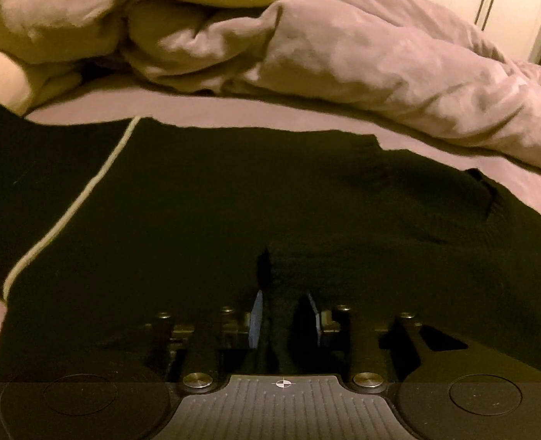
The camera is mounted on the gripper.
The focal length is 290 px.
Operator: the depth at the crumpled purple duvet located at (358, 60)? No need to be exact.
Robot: 0.30 metres
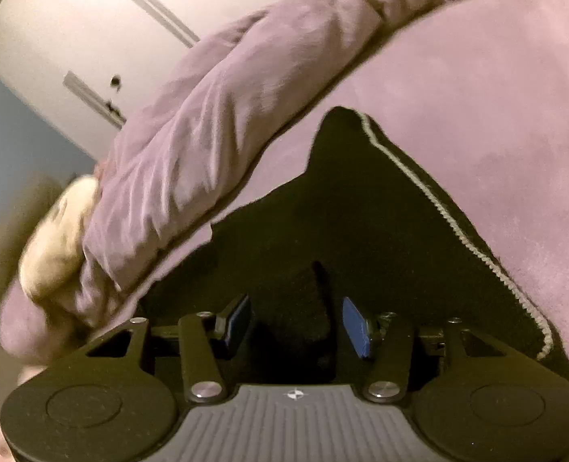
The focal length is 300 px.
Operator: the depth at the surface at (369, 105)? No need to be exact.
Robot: 0.30 metres
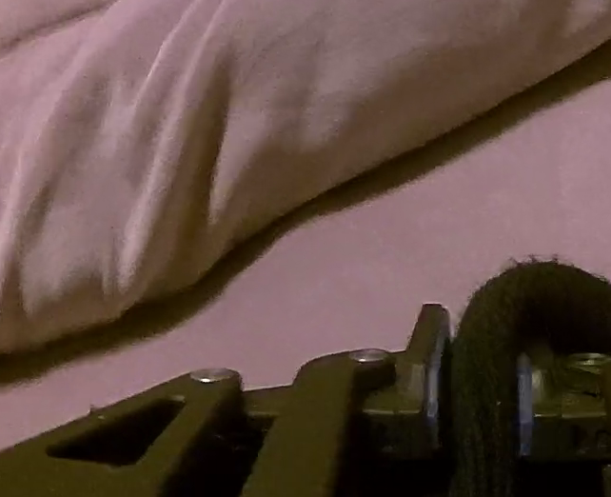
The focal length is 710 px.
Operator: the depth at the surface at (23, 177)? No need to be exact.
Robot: 0.38 metres
